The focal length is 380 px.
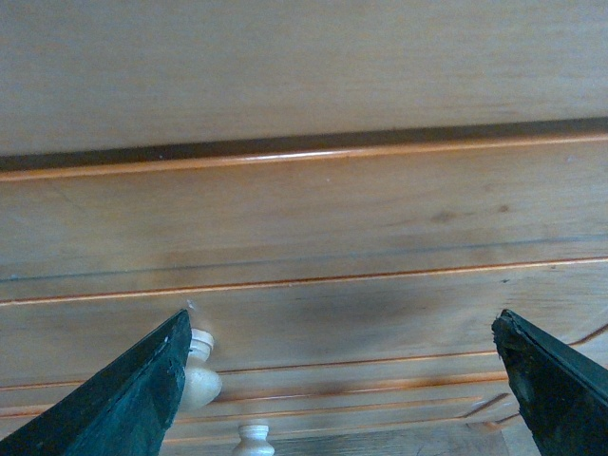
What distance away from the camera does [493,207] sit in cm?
7.3

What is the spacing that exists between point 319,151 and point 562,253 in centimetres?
7.0

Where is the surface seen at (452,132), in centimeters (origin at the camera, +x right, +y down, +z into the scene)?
(2.4, -1.6, 6.1)

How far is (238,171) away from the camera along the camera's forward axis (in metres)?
0.062

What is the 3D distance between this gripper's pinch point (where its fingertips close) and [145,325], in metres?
0.052

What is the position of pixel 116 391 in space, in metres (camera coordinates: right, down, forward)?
(-0.034, 0.029, 0.068)

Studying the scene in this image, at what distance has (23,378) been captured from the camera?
13.4 centimetres

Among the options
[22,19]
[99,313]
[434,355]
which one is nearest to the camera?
[22,19]

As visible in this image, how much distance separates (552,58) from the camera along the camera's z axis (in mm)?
54

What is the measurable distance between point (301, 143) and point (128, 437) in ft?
0.210

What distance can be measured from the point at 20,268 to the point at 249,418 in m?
0.184

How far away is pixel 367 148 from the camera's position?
0.201 feet

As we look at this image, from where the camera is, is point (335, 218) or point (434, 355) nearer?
point (335, 218)

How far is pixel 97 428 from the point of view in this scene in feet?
0.206

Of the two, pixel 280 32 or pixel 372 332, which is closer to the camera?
pixel 280 32

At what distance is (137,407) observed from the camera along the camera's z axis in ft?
0.243

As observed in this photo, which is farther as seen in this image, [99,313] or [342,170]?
[99,313]

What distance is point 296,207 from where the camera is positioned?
6.8 centimetres

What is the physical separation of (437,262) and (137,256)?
6.8 cm

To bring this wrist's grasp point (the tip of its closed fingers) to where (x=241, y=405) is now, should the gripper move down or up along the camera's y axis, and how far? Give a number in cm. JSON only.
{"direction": "down", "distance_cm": 6.9}

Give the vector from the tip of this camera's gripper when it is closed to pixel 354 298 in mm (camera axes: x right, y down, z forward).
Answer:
(5, -5, -1)

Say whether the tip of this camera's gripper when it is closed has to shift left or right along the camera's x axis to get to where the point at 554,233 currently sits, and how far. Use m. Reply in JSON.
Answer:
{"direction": "right", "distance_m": 0.048}

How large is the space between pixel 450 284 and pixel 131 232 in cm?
7.8

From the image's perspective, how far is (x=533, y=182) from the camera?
0.068 m

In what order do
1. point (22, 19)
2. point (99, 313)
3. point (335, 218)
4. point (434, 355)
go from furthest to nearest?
point (434, 355) → point (99, 313) → point (335, 218) → point (22, 19)

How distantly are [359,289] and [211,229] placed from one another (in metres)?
0.042

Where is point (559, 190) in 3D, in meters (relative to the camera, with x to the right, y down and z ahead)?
(0.048, -0.008, 0.070)
